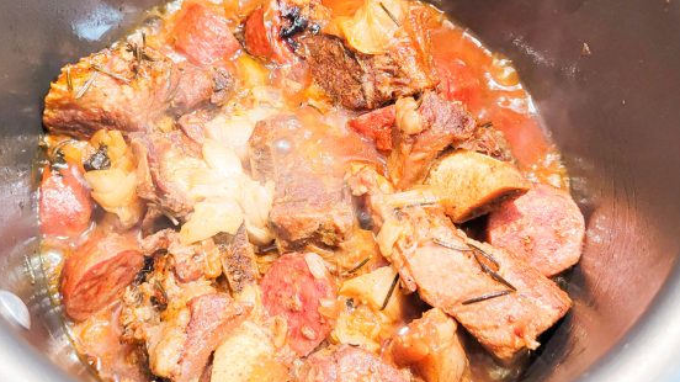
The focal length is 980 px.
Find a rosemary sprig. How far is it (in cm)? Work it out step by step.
Position in the image: (477, 259)
Endpoints: (435, 237), (516, 288)
Apparent size = sqrt((516 - 435)^2 + (288 - 237)^2) = 96 px
True size: about 3.4 cm
Depth = focal length * true size / apparent size = 980 * 3.4 / 96 = 34.7 cm
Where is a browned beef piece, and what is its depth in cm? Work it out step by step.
Position in the image: (465, 272)
Endpoints: (351, 181), (541, 332)
Apparent size = sqrt((541 - 351)^2 + (332 - 181)^2) = 243 px
True size: about 8.5 cm
Depth = focal length * true size / apparent size = 980 * 8.5 / 243 = 34.3 cm
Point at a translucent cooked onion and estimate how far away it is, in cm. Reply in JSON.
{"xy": [375, 22], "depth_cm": 39.4}
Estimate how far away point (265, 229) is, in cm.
36.3
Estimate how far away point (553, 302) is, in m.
0.343
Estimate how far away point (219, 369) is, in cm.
31.2
